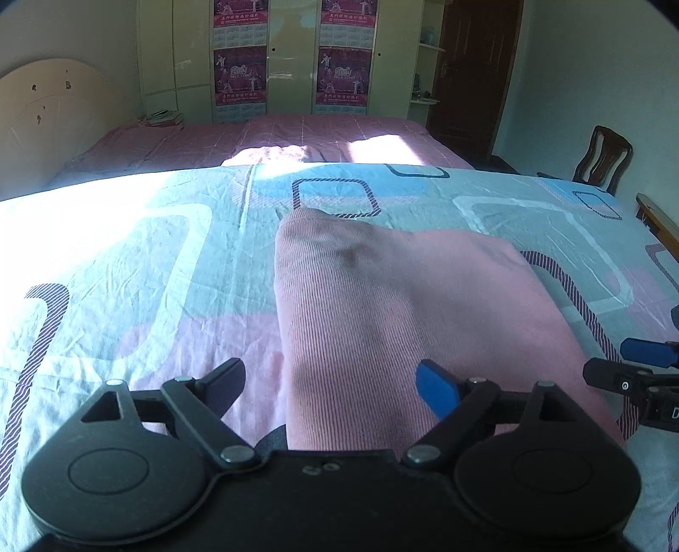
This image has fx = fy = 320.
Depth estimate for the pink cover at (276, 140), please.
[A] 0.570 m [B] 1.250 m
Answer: B
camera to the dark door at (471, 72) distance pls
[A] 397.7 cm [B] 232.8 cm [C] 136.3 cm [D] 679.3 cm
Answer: B
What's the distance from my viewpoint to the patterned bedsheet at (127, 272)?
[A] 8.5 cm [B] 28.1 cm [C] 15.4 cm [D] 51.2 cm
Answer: B
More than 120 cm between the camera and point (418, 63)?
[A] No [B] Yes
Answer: B
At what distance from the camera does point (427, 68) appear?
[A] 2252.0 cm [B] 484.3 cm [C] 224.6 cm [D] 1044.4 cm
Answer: C
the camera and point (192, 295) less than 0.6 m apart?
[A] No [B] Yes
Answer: B
